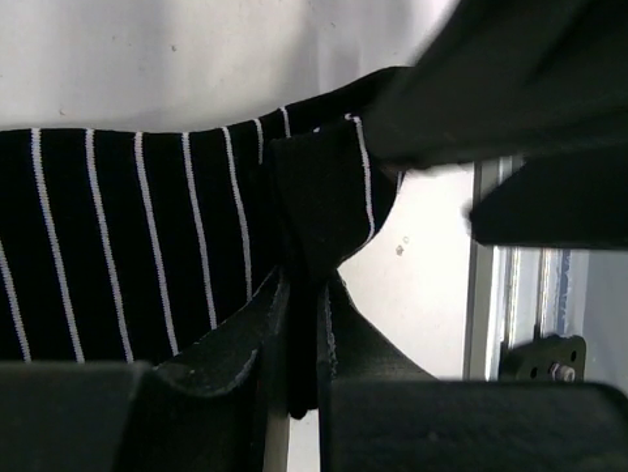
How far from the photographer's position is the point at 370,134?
11.0 cm

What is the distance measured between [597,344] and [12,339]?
316 mm

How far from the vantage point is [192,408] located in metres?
0.042

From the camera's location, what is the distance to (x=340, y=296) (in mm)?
117

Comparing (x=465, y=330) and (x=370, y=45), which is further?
(x=465, y=330)

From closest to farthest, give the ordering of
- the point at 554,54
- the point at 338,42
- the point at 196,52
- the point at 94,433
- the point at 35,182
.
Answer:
the point at 94,433 → the point at 554,54 → the point at 35,182 → the point at 196,52 → the point at 338,42

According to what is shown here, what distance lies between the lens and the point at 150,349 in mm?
139

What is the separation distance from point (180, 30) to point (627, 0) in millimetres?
110

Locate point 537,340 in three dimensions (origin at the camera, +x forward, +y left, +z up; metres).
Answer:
(0.268, -0.118, -0.055)

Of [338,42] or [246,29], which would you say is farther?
[338,42]

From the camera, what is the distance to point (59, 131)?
0.123 metres

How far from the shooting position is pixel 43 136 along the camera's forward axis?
121 millimetres

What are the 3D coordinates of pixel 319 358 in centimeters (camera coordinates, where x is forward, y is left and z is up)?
(8.3, -0.1, -2.0)

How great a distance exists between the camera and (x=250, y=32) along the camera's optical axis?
15.4 cm

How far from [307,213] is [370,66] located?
3.09 inches

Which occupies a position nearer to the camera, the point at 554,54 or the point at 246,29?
the point at 554,54

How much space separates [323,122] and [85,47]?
0.212 feet

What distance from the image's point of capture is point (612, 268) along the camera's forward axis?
0.312 m

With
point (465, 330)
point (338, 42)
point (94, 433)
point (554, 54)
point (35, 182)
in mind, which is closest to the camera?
point (94, 433)

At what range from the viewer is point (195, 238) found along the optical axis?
0.139 meters

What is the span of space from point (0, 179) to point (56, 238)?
18 mm

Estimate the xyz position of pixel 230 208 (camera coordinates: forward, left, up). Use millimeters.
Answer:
(141, 23, 8)
